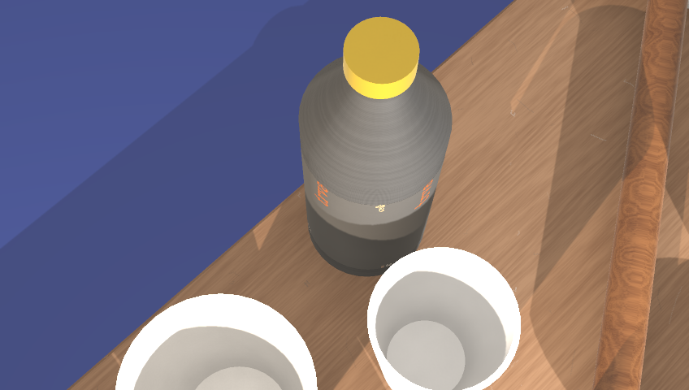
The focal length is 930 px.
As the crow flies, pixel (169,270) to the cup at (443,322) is 76.2 cm.
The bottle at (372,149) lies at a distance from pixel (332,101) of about 2.6 cm.
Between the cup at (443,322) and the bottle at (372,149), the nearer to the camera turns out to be the bottle.
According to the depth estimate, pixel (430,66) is 134.0 cm from the camera.
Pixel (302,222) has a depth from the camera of 55.2 cm.
